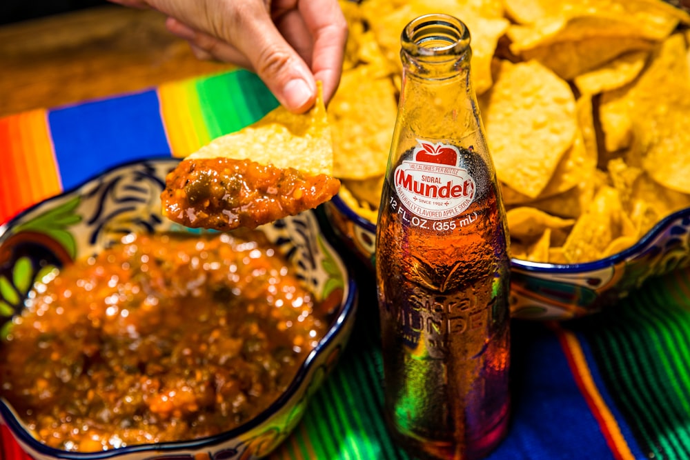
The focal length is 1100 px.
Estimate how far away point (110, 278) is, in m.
0.599
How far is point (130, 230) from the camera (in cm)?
62.3
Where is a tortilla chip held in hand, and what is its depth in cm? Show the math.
Pixel: (256, 173)
Edge pixels: (163, 210), (330, 143)
Size in pixels = √((330 − 163)² + (210 − 143)²) = 180 px
True size ≈ 7.8 cm
Distance from the camera = focal length × true size ÷ size in pixels = 1100 × 7.8 ÷ 180 = 47.7 cm
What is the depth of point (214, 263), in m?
0.600
